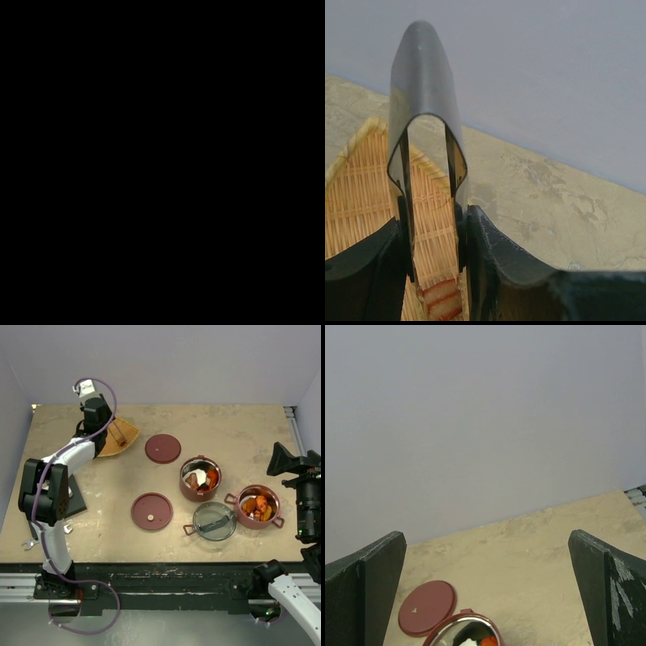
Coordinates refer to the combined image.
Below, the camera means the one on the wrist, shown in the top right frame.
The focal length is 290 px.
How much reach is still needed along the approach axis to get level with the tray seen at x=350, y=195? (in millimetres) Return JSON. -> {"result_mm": 84}
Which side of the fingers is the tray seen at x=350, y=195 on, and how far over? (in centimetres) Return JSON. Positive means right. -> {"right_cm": -9.7}
